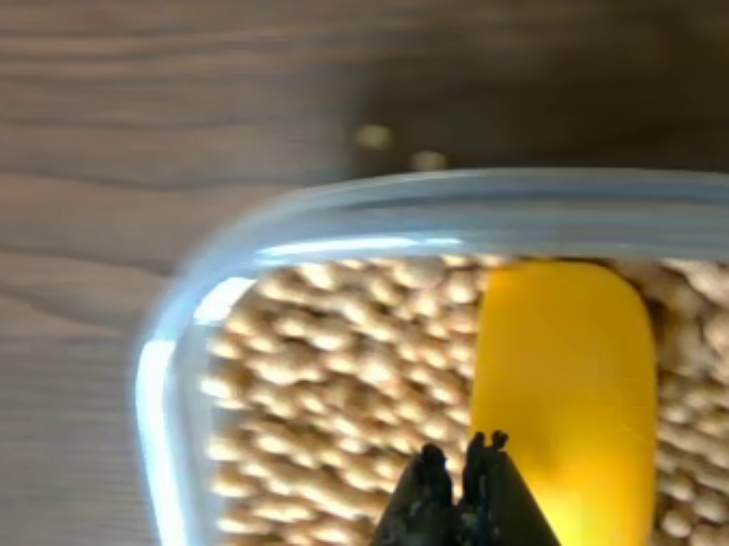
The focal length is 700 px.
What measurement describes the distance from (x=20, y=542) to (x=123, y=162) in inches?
6.05

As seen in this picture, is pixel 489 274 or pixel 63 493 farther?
pixel 63 493

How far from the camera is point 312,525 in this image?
15.5 centimetres

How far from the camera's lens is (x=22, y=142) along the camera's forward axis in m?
0.21

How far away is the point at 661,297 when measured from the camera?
13.1 centimetres

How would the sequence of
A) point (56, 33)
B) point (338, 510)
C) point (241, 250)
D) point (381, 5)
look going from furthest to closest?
point (56, 33) → point (381, 5) → point (338, 510) → point (241, 250)

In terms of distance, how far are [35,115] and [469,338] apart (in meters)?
0.15

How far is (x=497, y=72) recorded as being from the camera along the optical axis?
0.555 ft

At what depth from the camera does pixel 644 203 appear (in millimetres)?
106

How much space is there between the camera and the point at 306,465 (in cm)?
15.1

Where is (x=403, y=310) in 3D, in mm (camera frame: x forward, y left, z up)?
(139, -8, -7)

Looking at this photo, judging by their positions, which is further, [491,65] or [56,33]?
[56,33]

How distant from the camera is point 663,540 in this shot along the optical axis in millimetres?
151

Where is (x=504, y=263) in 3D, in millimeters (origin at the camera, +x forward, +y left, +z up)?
(130, -27, 2)

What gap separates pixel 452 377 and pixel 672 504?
60mm

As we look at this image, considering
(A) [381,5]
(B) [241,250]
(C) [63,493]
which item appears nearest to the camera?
(B) [241,250]

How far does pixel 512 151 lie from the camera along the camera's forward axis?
0.571ft

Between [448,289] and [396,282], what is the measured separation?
1.0 centimetres

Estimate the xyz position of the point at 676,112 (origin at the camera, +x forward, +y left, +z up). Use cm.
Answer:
(16.0, -7.5, 3.9)

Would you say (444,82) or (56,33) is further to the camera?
(56,33)

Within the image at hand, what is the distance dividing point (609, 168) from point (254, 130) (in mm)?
94

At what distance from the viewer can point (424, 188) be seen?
0.12 meters
